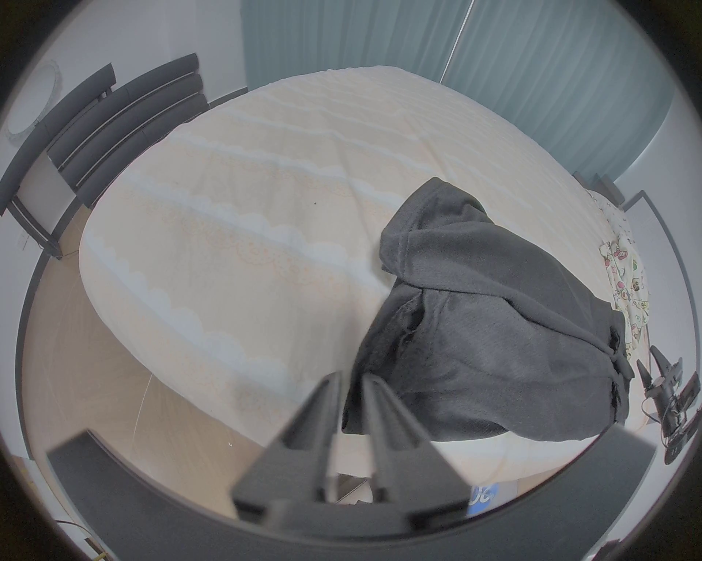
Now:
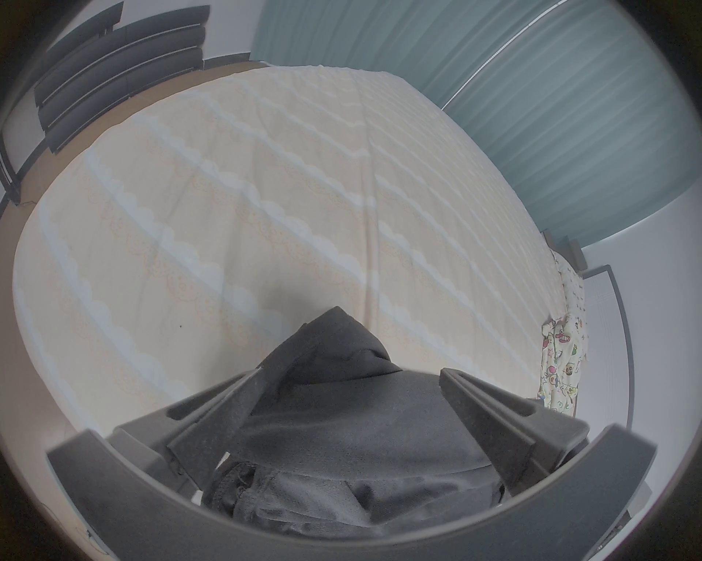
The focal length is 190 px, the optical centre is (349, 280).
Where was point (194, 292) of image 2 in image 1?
[322, 183]
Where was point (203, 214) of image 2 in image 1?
[308, 146]
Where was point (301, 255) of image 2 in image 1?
[393, 163]
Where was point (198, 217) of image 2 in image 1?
[305, 148]
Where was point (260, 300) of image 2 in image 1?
[376, 185]
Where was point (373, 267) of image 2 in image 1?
[445, 171]
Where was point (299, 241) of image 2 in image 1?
[387, 157]
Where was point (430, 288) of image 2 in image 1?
[493, 190]
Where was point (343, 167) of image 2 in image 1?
[391, 121]
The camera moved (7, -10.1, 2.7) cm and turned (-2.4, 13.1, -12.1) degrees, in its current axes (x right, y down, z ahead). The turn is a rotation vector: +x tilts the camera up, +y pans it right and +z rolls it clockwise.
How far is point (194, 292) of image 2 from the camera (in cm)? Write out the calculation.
Same point in image 1: (322, 183)
Lens distortion: too large to triangulate
Depth by eye: about 10.8 cm
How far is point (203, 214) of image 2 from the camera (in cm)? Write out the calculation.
Same point in image 1: (308, 146)
Lens distortion: too large to triangulate
Depth by eye: about 12.5 cm
